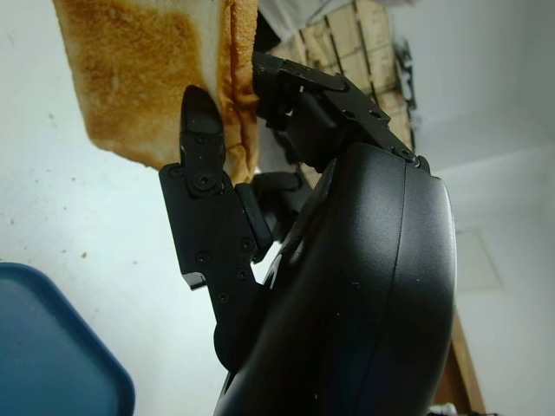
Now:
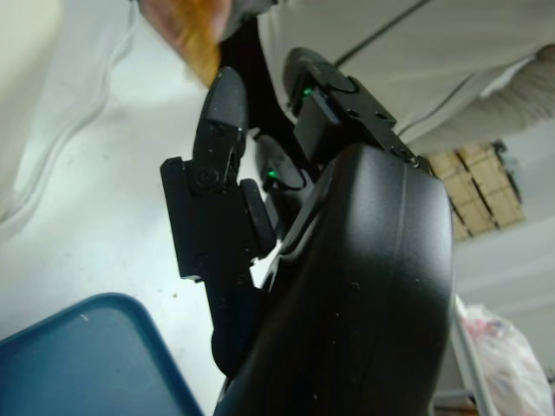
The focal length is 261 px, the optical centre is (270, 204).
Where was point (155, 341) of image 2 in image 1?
[64, 308]
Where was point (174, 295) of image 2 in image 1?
[84, 254]
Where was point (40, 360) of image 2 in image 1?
out of view
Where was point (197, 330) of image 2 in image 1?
[113, 288]
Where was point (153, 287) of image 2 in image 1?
[55, 247]
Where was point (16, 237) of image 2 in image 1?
out of view
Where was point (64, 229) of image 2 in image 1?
out of view
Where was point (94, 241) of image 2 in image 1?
out of view
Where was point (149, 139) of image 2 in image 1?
[37, 46]
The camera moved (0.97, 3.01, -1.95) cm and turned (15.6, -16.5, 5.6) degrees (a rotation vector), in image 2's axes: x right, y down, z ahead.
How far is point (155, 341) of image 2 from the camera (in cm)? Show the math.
Match in image 1: (64, 308)
Lens distortion: small
Without the rotation = (64, 308) rotated by (-15.6, 16.5, -5.6) degrees = (158, 393)
Parallax in y = 393 − 341 = 52 px
Pixels from centre = 393 − 204 = 189 px
Depth = (focal length × move down − pixels from centre × move ahead) / parallax = (261 × 3.01 − 189 × (-1.95)) / 52 = (785.61 − (-368.55)) / 52 = 1154.16 / 52 = 22.2 cm
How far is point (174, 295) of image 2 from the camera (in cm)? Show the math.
Match in image 1: (84, 254)
Lens distortion: small
Without the rotation = (84, 254) rotated by (-15.6, 16.5, -5.6) degrees = (177, 335)
Parallax in y = 335 − 295 = 40 px
Pixels from centre = 335 − 204 = 131 px
Depth = (focal length × move down − pixels from centre × move ahead) / parallax = (261 × 3.01 − 131 × (-1.95)) / 40 = (785.61 − (-255.45)) / 40 = 1041.06 / 40 = 26.0 cm
